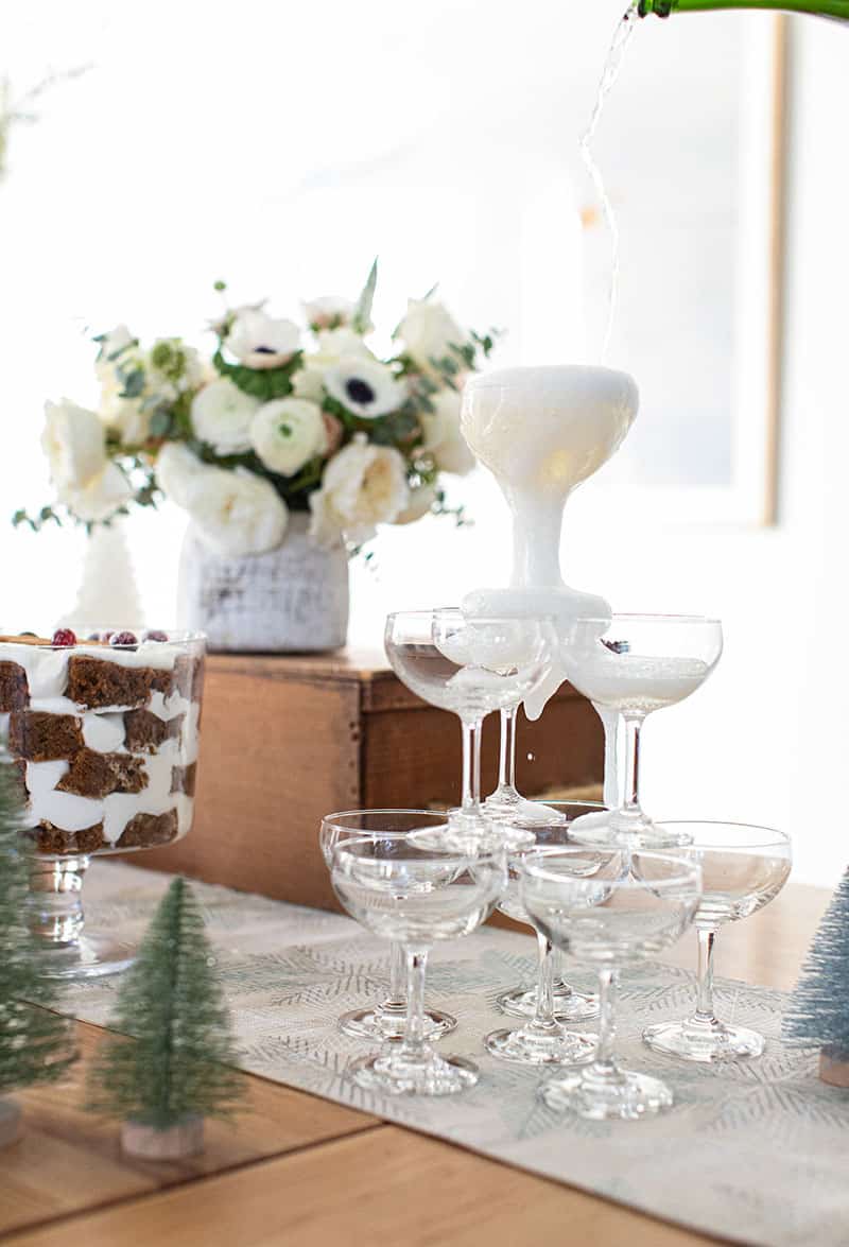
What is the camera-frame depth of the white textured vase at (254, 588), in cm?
150.2
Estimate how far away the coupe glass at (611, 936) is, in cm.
72.0
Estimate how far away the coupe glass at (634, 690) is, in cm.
82.9
